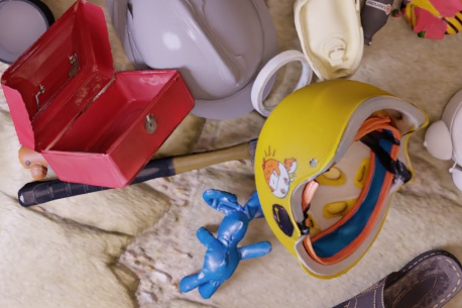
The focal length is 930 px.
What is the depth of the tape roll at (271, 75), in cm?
117.3
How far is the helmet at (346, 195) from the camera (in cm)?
108.9
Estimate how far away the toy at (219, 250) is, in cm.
119.1
